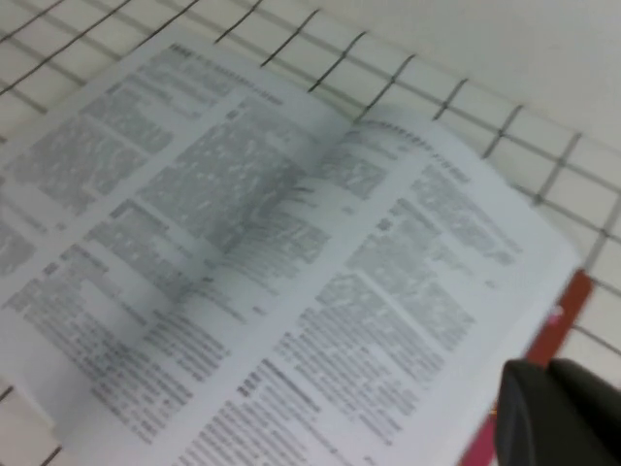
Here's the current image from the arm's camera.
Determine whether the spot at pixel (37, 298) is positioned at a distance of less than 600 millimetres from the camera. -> yes
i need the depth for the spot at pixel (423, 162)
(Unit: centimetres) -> 40.6 centimetres
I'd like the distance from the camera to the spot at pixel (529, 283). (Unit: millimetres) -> 386 millimetres
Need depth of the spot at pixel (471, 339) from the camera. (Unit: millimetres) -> 361 millimetres
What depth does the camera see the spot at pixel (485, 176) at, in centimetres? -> 41.9 centimetres
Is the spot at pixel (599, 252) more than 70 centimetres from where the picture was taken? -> no
